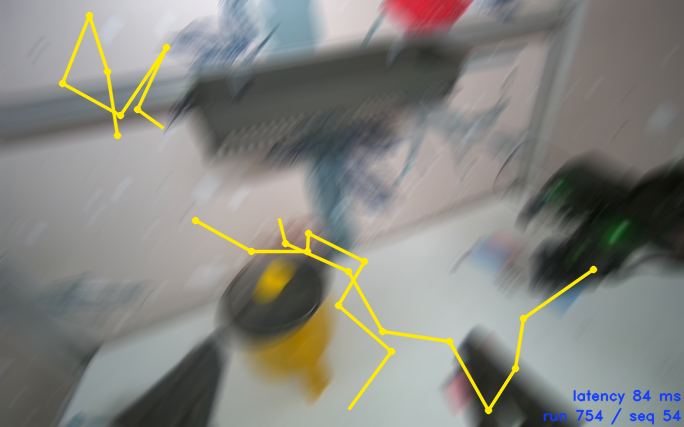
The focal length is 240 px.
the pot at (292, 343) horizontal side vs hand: left
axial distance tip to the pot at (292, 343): 0.146m
